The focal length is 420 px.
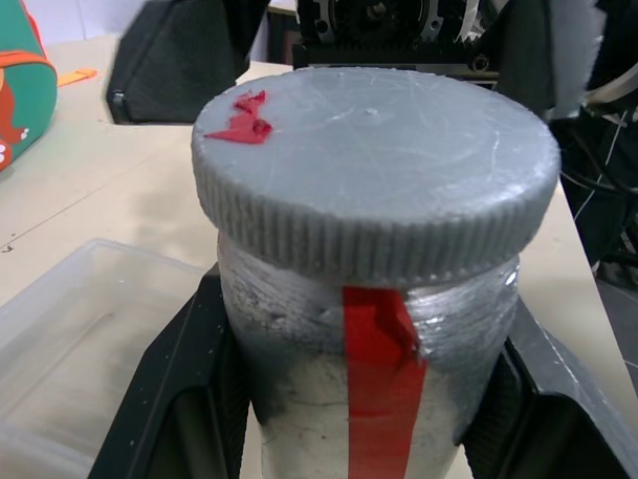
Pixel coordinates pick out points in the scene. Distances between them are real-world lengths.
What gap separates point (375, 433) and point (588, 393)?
0.03m

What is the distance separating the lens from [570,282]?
304 millimetres

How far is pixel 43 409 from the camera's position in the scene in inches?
7.21

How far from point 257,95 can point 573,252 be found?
0.35 meters

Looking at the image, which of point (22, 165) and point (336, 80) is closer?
point (336, 80)

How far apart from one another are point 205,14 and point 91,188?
0.30 meters

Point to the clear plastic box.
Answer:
(75, 332)

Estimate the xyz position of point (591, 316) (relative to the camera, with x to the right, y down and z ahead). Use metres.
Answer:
(0.184, 0.052, 0.277)

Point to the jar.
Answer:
[383, 343]

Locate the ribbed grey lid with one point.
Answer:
[373,164]

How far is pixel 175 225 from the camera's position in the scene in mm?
306

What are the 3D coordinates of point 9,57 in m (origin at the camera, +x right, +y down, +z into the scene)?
(-0.238, -0.141, 0.311)

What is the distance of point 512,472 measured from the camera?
0.06 meters

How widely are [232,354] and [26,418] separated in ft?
0.57

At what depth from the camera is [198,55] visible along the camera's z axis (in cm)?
9.4

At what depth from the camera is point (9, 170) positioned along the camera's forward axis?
0.35 meters

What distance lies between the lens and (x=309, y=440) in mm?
65

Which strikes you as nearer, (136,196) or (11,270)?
(11,270)

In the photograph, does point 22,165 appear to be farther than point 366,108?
Yes

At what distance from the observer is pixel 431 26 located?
12.6 cm
